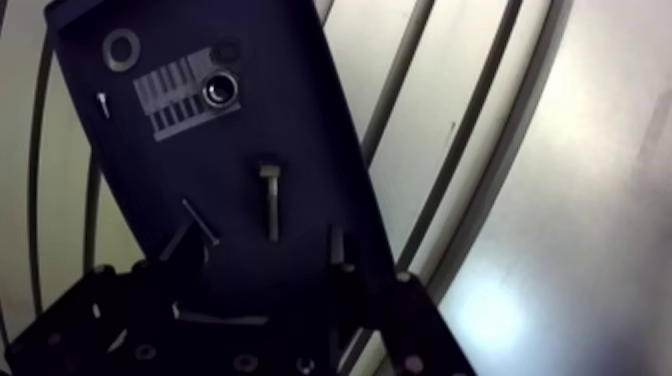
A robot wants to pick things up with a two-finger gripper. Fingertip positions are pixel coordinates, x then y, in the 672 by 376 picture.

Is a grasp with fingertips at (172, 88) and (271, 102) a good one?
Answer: Yes

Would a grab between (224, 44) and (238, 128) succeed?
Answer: Yes

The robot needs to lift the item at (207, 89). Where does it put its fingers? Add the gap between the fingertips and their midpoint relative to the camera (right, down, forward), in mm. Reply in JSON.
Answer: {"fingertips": [[206, 51], [239, 123]], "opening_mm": 41, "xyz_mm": [-54, -55, 180]}

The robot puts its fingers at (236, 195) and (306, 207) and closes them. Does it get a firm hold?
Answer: Yes

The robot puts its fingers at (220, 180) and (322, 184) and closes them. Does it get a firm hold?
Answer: Yes

